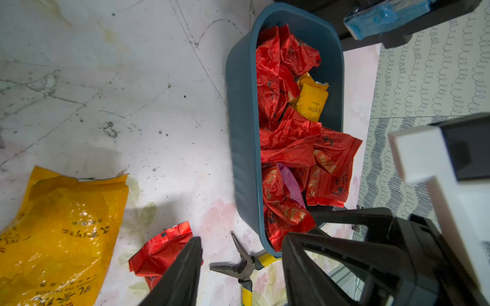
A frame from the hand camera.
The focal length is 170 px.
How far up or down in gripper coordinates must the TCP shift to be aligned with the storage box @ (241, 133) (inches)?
Up: 0.9 inches.

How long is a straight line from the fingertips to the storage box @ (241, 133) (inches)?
Around 4.1 inches.

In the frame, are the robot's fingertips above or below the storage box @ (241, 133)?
Below.

